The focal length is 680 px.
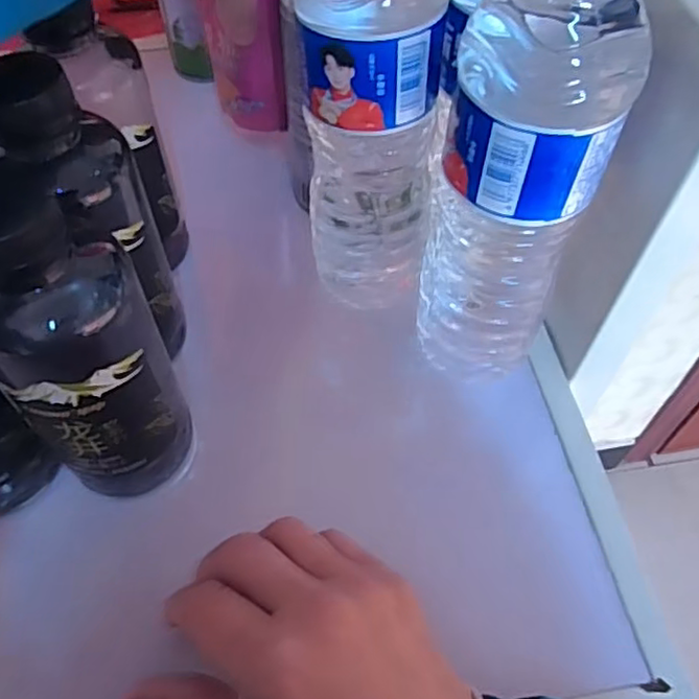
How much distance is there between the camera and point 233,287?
0.565 metres

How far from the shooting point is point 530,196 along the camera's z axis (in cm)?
24.2

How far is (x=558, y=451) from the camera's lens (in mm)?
333

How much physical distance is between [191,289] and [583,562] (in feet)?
1.207

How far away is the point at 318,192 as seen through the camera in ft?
1.090

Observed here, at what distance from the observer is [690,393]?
1357mm

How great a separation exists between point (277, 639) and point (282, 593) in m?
0.020

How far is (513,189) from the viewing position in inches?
9.41

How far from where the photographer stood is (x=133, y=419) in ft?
0.872

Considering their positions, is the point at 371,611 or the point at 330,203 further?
the point at 330,203

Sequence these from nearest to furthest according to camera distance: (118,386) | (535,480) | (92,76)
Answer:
(118,386) < (92,76) < (535,480)

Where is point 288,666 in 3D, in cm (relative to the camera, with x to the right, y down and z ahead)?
(-1.9, 9.6, 21.6)

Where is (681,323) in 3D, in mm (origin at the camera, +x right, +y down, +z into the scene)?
(547, -46, 1141)

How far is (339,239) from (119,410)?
14.5cm

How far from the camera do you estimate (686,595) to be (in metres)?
1.488

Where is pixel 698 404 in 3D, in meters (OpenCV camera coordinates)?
(0.706, 0.109, 1.417)

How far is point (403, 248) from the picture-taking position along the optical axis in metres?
0.331

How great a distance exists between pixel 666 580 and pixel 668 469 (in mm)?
235

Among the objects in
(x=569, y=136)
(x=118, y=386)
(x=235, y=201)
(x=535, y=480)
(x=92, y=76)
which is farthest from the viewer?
(x=235, y=201)

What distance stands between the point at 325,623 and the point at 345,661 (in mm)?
13

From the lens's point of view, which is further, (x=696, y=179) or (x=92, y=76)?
(x=92, y=76)

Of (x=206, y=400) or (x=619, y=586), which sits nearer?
(x=619, y=586)

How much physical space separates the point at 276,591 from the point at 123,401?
0.289 feet
